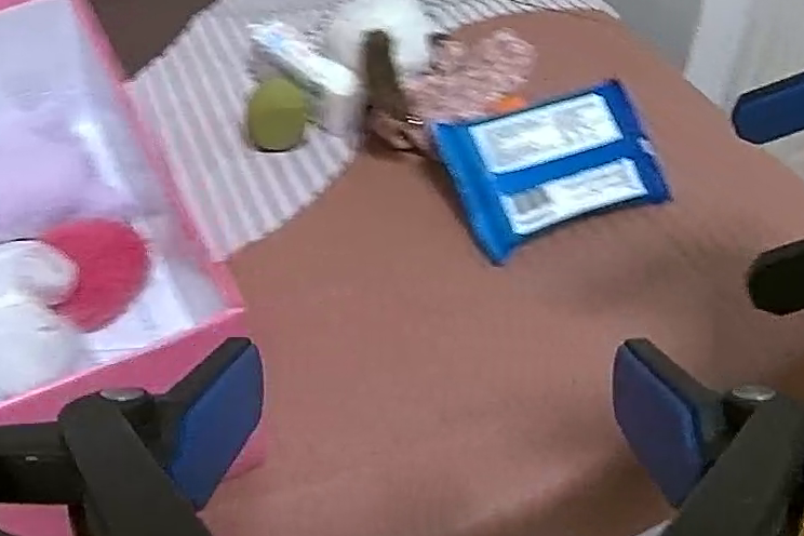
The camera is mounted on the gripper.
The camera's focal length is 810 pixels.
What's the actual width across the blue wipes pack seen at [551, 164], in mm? 73 millimetres.
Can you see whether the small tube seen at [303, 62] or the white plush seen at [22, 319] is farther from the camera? The small tube.
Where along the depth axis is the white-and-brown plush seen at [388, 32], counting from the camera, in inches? 19.2 inches.
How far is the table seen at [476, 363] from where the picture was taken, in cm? 39.0 centimetres.
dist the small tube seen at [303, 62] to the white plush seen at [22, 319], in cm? 24.4 centimetres.
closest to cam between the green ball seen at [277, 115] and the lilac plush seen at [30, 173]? The lilac plush.
